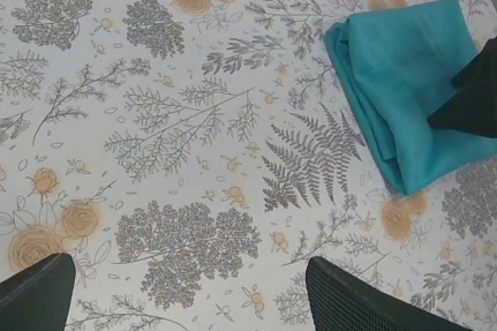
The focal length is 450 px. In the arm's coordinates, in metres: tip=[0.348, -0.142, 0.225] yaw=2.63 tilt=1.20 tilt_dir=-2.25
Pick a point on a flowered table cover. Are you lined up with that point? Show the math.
Flowered table cover: pixel (119, 99)
Going straight down, the gripper lands at: (73, 308)
Offset right in the image ~ 0.024 m
Offset up in the image ~ 0.174 m
Image right, in the arm's axes = (cos(yaw), sin(yaw)) = (cos(2.63), sin(2.63)) = (-0.872, 0.490)
Image up, in the arm's axes = (-sin(yaw), cos(yaw)) = (-0.490, -0.872)
Move = offset right * image right + offset up * image up = 0.024 * (-0.872, 0.490) + 0.174 * (-0.490, -0.872) = (-0.106, -0.140) m
Target = tip + move = (0.348, -0.142) + (-0.106, -0.140) = (0.242, -0.282) m
Distance to move = sqrt((-0.106)**2 + (-0.140)**2) = 0.176 m
Lined up (within 0.02 m)? 0.176 >= 0.02, so no
